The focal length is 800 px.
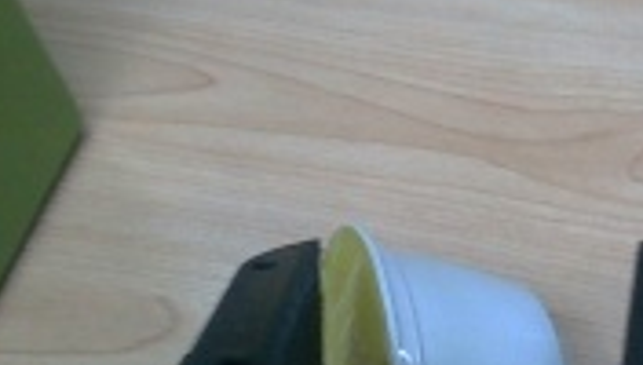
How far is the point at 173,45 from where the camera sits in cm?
20.8

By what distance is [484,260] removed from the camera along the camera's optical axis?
15.6 centimetres

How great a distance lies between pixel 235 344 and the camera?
0.074 meters

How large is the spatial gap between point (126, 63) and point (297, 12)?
0.045 meters

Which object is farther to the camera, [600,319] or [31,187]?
[31,187]

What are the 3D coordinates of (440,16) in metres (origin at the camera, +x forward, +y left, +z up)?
(0.203, -0.030, 0.041)

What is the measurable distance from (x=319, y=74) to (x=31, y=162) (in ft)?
0.222

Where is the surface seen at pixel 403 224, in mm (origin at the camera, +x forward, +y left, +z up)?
(165, -17, -9)

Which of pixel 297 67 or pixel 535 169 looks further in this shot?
pixel 297 67

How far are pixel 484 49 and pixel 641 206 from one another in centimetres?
5.7

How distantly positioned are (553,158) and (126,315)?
9.5 cm

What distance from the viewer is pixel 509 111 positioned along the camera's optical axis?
7.11 inches

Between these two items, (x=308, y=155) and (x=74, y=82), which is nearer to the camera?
(x=308, y=155)

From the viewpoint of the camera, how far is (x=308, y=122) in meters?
0.186

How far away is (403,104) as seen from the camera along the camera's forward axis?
186mm

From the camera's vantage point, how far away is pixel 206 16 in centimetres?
21.4

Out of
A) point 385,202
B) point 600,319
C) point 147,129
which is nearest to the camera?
point 600,319

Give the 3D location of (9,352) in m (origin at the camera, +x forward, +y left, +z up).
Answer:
(0.158, 0.060, -0.033)

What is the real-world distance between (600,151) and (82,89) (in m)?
0.123

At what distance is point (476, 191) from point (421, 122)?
0.023m

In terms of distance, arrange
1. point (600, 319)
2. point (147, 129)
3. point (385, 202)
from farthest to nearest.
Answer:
1. point (147, 129)
2. point (385, 202)
3. point (600, 319)

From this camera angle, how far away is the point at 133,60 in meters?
0.206

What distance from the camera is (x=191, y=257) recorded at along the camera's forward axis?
0.166 m
